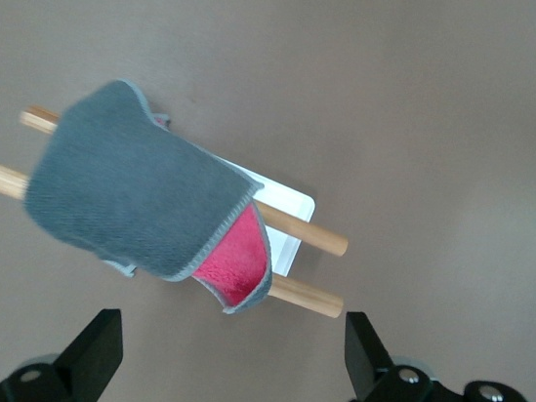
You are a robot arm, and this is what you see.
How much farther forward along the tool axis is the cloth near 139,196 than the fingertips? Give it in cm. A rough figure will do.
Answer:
About 7 cm along the axis.
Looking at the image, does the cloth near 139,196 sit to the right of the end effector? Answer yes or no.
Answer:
no
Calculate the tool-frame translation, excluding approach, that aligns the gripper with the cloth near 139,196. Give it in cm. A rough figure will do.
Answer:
It's 6 cm to the left and 4 cm up in the gripper's frame.
